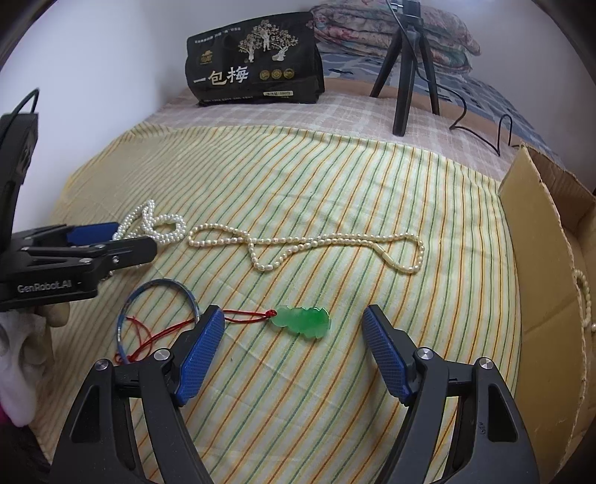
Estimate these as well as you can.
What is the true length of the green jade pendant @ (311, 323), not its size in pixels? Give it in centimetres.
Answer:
3.1
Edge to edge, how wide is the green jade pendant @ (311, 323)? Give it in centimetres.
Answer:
1.4
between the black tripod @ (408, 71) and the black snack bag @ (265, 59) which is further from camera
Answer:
black snack bag
